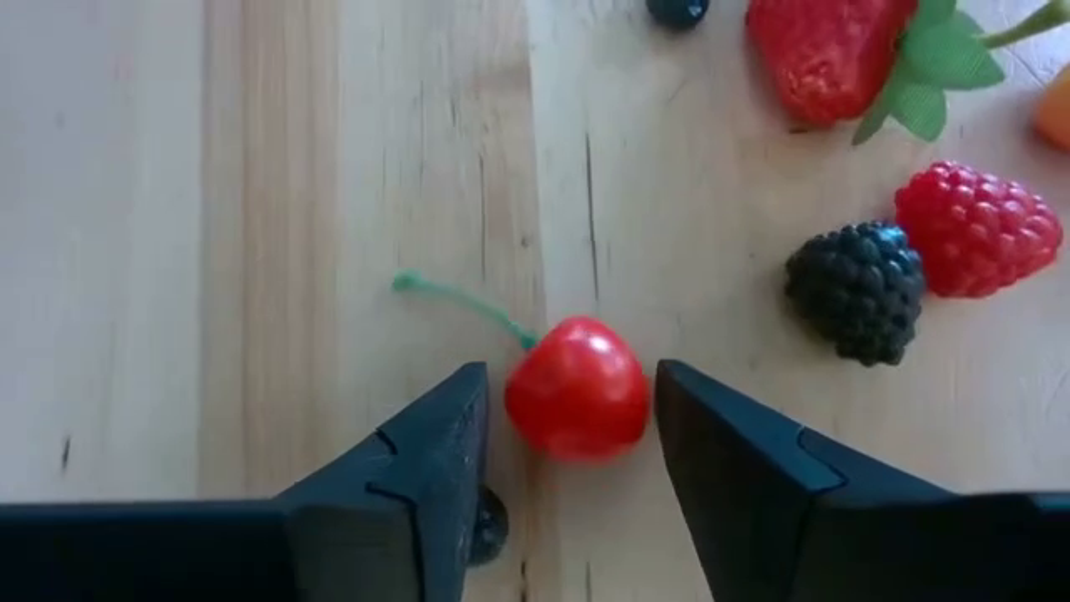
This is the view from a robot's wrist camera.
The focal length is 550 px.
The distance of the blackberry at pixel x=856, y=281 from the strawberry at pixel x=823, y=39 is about 46 mm.
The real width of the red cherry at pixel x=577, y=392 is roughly 25 mm.
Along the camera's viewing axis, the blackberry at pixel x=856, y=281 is 96 mm out.
